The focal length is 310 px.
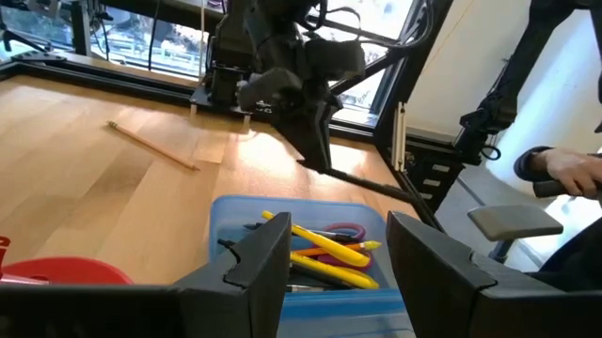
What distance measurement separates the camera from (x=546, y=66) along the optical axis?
8.535 feet

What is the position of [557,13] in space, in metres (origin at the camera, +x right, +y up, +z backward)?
(0.474, 0.298, -0.565)

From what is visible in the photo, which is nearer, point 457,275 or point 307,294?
point 457,275

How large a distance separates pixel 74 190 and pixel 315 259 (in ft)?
0.963

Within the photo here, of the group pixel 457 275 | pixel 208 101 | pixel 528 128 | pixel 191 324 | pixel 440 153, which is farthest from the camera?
pixel 528 128

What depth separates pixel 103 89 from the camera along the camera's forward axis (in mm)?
586

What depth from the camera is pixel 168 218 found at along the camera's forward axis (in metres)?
0.357

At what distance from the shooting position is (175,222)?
35.5 centimetres

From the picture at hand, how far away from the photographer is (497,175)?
9.537ft

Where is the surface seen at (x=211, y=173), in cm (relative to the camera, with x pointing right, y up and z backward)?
(-13.9, -0.1, -45.6)

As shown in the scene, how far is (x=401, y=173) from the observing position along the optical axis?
0.627 metres

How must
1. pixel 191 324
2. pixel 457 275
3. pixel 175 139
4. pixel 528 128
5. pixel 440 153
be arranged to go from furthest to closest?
pixel 528 128, pixel 440 153, pixel 175 139, pixel 457 275, pixel 191 324

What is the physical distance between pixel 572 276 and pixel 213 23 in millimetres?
1015

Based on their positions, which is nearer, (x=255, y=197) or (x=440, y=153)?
(x=255, y=197)

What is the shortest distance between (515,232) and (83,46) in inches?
85.73

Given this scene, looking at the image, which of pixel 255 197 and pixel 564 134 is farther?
pixel 564 134

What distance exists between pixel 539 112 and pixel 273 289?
3.282m

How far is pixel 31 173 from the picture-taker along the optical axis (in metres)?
0.357

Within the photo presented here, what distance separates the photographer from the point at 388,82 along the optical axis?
0.669m

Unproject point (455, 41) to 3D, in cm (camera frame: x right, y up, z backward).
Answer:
(135.2, 116.6, -269.1)

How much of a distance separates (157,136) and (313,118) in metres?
0.309

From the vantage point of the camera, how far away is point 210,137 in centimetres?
54.8

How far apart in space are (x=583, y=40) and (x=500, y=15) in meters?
0.629
